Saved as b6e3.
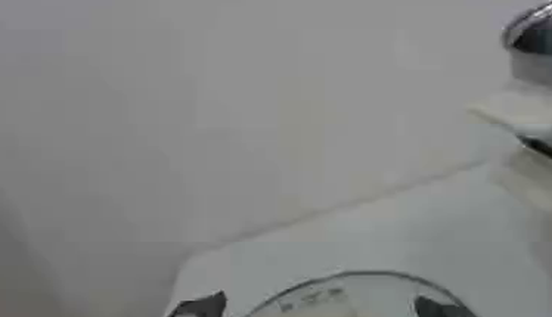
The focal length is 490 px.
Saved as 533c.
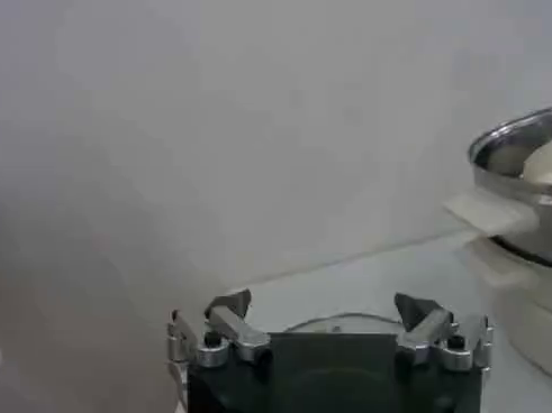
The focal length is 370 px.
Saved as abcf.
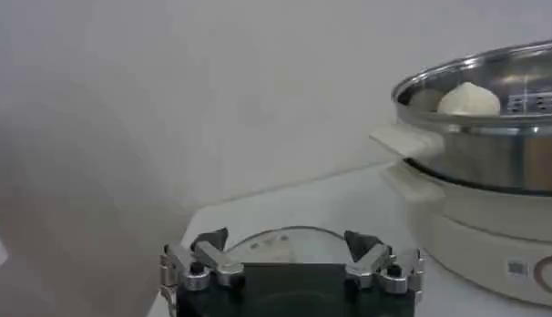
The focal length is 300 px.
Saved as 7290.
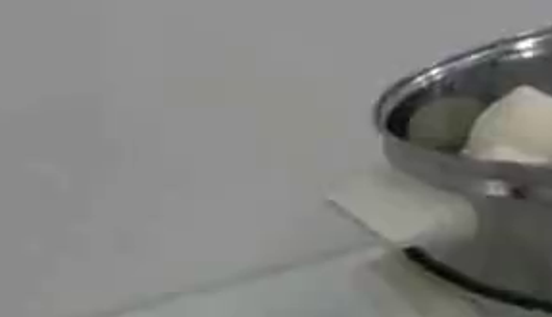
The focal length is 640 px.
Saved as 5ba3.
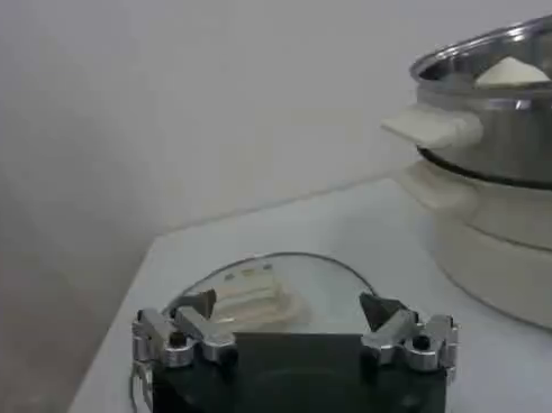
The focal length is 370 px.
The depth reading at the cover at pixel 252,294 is 17.8 in.
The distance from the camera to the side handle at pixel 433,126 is 11.4 in.
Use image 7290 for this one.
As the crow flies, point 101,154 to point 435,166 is 15.8 in.
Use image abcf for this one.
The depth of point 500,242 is 12.1 in.
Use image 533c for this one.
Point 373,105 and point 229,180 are 11.2 in apart.
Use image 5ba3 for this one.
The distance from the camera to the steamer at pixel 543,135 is 9.6 in.
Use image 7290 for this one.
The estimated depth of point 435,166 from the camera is 13.1 in.
